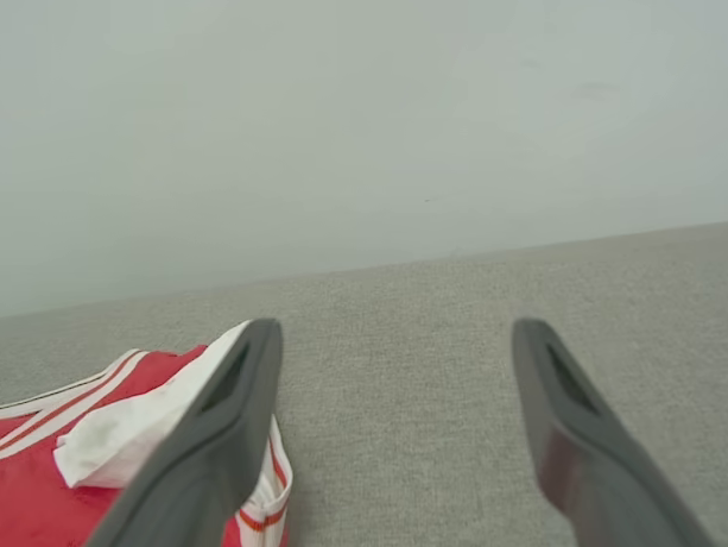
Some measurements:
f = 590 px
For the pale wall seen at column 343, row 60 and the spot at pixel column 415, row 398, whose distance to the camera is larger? The pale wall seen at column 343, row 60 is the farther one.
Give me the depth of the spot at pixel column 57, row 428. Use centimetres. I'd say 30.6 centimetres.
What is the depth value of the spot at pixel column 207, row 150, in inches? 23.4 inches, roughly.
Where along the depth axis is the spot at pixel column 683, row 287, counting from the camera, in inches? 13.3 inches.
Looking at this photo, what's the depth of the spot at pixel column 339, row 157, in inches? That's 23.0 inches.
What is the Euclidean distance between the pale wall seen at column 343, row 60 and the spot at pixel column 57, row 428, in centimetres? That's roughly 39.1 centimetres.
